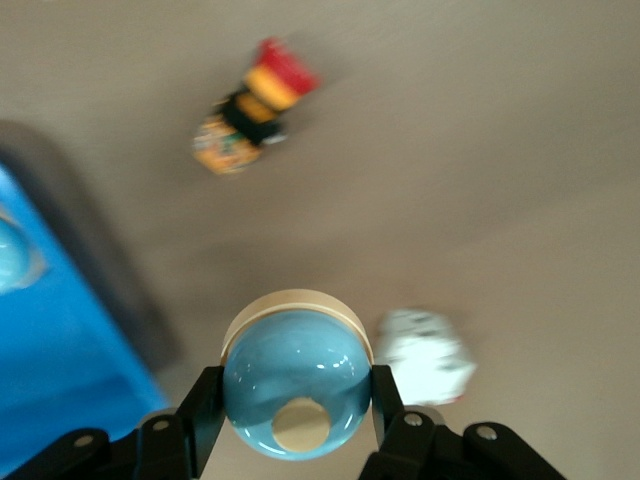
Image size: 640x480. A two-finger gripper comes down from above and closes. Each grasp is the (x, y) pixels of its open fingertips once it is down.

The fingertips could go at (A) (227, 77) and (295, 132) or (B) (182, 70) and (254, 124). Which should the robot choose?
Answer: A

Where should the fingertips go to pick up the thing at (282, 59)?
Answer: [[215, 77], [293, 144]]

